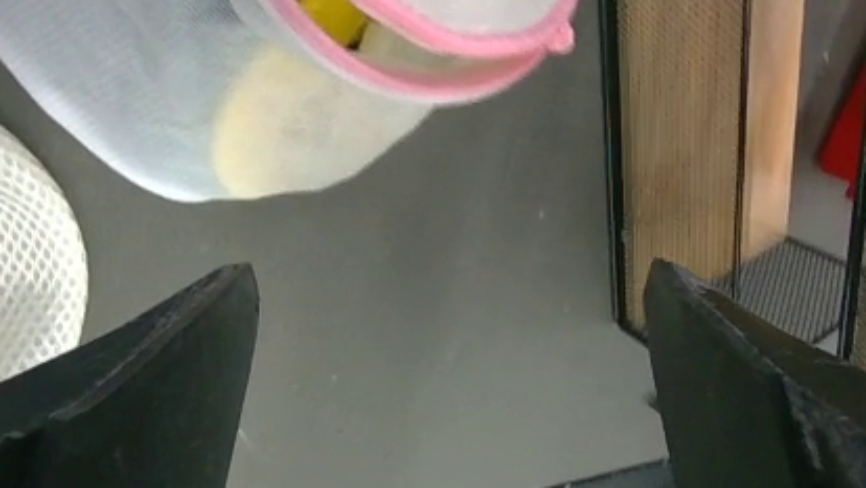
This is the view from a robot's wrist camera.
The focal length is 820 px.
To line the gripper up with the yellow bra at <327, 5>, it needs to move 3.0 cm to the left.
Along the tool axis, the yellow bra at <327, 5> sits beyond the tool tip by 8.2 cm.
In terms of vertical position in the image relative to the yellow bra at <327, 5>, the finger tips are further down.
